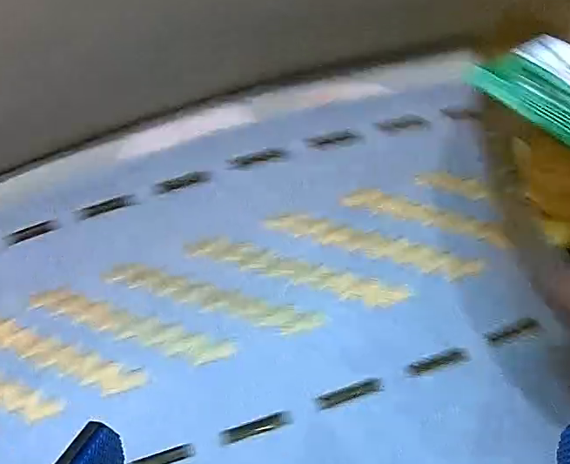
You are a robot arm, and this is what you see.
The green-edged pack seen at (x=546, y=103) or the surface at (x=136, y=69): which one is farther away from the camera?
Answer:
the surface at (x=136, y=69)
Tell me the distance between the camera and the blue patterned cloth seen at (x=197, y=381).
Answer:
~8.3 in
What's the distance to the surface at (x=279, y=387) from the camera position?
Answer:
~8.2 in
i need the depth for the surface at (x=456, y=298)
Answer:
~9.0 in
